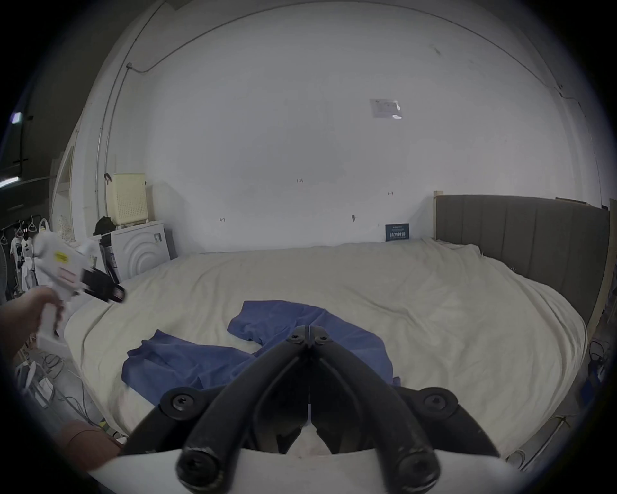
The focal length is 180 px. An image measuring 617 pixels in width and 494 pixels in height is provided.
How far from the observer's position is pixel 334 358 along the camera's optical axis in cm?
7.4

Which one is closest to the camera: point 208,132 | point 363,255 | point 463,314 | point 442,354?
point 442,354

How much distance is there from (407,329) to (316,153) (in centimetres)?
114.7

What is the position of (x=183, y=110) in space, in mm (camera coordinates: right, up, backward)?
(-1157, 1269, -1115)

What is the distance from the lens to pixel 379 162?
3.584 feet

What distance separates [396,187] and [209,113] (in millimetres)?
1598

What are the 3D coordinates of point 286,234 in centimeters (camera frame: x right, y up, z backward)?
(-15.2, 8.7, -127.9)

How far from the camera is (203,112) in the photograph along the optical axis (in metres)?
1.111

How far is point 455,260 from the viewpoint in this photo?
603mm

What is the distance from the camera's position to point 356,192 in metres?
1.159

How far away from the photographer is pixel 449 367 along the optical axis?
0.216 m

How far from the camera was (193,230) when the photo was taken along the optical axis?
1379mm

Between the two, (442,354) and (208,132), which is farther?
(208,132)

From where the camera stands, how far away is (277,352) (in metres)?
0.080

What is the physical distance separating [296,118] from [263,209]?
27.73 inches

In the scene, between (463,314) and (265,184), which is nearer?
(463,314)

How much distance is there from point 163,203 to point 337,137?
1655 mm

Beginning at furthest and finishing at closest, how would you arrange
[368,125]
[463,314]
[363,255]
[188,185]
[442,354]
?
[188,185]
[368,125]
[363,255]
[463,314]
[442,354]

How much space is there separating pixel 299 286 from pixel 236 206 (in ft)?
3.081

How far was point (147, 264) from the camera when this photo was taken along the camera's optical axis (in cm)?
106.7

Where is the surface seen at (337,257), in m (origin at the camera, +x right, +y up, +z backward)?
(0.149, -0.050, -0.927)

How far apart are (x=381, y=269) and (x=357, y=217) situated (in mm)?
583

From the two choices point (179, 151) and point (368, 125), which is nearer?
point (368, 125)
